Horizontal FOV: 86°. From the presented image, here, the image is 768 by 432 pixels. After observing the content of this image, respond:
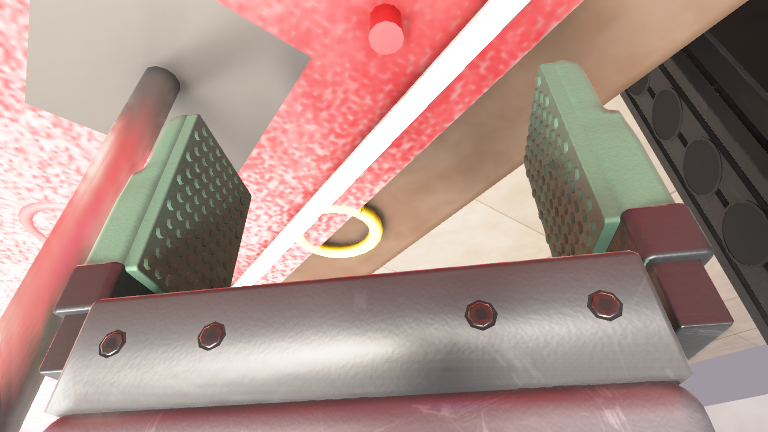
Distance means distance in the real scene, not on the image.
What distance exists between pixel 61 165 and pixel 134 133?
113 mm

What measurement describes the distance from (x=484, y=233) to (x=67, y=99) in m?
1.505

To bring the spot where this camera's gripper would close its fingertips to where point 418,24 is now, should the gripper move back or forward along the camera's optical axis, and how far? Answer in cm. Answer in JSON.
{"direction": "forward", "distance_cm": 4.5}

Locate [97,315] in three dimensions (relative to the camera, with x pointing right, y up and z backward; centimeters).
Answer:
(-5.1, -1.8, -7.4)

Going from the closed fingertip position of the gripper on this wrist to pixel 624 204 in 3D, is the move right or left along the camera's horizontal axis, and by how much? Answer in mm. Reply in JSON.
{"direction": "right", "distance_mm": 48}

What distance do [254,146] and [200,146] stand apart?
111 millimetres

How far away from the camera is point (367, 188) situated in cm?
25.6

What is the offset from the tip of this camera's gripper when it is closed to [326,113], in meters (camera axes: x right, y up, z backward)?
(-0.026, 0.028, -0.081)

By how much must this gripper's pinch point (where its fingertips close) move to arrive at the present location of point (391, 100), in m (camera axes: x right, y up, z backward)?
(0.007, 0.033, -0.075)

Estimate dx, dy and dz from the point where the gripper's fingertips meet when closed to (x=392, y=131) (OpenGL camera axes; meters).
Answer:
(0.008, 0.019, -0.080)

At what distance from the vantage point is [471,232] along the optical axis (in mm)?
1594

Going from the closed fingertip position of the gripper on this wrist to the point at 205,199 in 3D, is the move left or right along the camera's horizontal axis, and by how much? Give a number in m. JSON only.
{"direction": "left", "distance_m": 0.047}

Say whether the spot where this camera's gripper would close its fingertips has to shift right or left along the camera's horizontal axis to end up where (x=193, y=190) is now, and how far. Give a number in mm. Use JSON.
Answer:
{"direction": "left", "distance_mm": 48}

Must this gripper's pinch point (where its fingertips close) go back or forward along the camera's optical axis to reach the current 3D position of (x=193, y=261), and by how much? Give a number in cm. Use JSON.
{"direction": "back", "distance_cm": 2.1}

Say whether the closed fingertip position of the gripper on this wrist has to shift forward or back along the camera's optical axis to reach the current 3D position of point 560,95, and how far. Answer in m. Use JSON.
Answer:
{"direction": "back", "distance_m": 0.030}

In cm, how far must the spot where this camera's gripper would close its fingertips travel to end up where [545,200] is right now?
5.4

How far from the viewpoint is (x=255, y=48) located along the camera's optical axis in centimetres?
18.1

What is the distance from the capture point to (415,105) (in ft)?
0.646

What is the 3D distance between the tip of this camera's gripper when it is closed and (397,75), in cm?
7.7

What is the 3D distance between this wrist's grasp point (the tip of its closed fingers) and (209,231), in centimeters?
5.5
